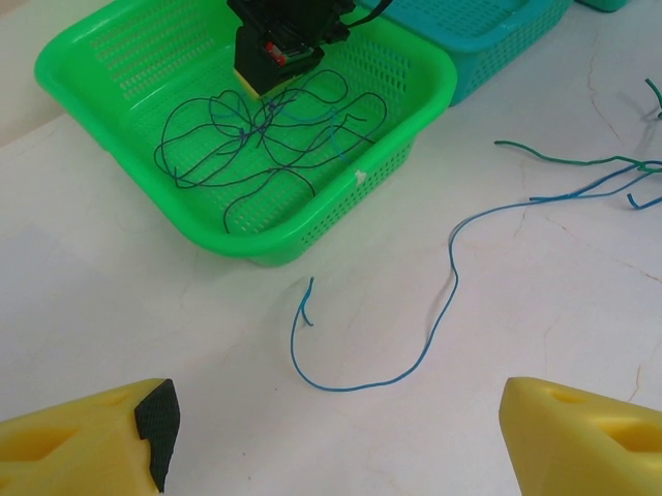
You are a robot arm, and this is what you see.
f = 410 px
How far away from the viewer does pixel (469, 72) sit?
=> About 379 mm
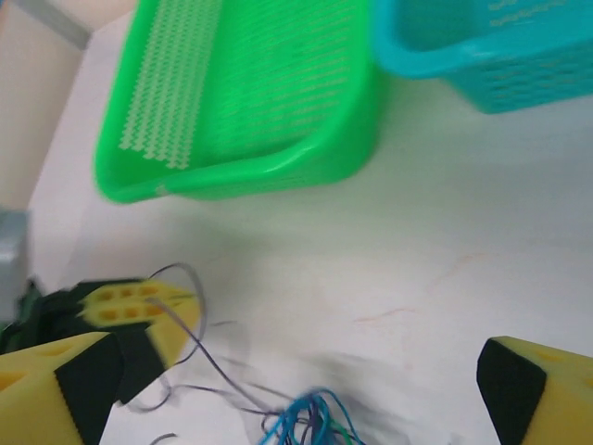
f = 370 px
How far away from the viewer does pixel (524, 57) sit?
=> About 143 mm
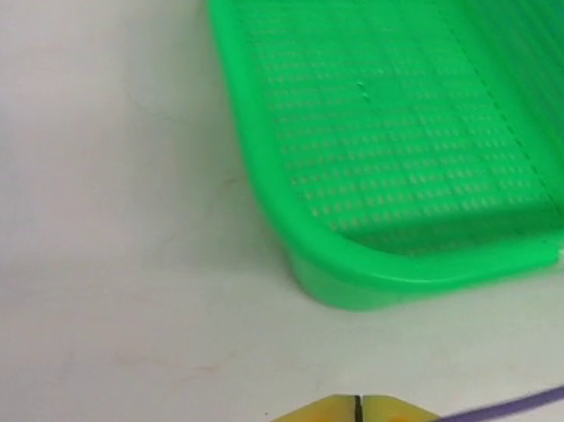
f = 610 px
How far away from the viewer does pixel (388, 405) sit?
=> About 86 mm
